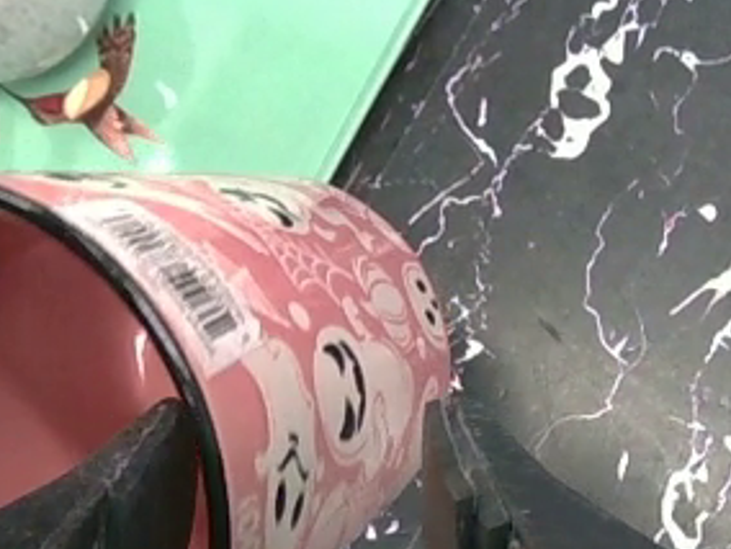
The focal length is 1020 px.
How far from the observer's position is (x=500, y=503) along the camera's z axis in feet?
0.32

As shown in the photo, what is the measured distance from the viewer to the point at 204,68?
41.1 centimetres

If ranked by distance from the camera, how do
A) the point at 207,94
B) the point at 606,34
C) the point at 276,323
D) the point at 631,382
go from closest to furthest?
1. the point at 276,323
2. the point at 631,382
3. the point at 606,34
4. the point at 207,94

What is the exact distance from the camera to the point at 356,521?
178mm

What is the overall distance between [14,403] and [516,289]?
0.22 meters

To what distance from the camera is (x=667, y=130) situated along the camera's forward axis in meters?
0.37

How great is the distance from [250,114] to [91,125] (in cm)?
6.9

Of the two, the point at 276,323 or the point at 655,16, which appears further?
the point at 655,16

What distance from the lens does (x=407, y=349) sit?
0.642ft

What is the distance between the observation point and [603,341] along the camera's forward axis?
0.36 meters

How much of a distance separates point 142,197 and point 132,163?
10.60 inches

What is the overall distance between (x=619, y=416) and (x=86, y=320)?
8.62 inches

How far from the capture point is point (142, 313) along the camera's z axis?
123 mm

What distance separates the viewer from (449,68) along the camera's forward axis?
0.39m

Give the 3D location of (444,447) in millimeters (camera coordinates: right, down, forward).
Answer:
(9, 21, 122)

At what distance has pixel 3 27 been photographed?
14.40 inches

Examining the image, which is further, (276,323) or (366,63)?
(366,63)

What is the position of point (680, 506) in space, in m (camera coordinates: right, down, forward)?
(0.109, 0.080, 0.349)

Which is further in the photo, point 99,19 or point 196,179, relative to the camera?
point 99,19

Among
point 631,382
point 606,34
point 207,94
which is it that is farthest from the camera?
point 207,94

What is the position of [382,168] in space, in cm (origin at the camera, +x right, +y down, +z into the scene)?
(0.6, -4.0, 39.3)

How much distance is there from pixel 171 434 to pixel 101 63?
1.068 feet

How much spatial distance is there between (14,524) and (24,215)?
0.05m
